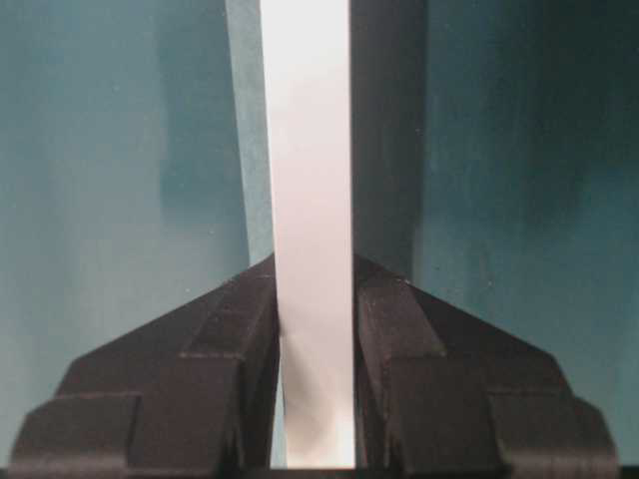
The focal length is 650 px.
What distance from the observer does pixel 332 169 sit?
0.114 meters

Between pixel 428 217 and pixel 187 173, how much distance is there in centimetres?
6.5

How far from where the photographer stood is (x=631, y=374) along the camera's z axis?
0.194 m

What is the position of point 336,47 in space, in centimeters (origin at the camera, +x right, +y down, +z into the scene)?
(0.4, -3.4, 10.8)

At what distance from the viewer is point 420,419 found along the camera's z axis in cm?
7.5

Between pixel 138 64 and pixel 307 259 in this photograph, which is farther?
pixel 138 64

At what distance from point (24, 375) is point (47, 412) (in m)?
0.122

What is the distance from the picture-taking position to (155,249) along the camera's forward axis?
17.2 cm

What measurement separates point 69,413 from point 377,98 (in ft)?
0.371

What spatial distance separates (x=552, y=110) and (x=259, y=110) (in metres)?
0.074

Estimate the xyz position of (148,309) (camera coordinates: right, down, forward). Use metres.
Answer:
(-0.046, 0.017, 0.179)

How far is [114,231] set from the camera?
0.558ft

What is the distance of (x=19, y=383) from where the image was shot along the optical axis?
0.185 metres

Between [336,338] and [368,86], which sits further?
[368,86]

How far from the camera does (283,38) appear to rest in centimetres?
10.8

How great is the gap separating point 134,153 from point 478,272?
98 mm

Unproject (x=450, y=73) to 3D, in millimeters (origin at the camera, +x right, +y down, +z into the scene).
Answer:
(33, -43, 160)

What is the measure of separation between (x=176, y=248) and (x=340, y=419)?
0.069 m

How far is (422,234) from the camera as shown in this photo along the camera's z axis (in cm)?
17.8

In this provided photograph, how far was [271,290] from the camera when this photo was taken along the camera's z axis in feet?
0.399

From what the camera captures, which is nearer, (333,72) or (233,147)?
(333,72)
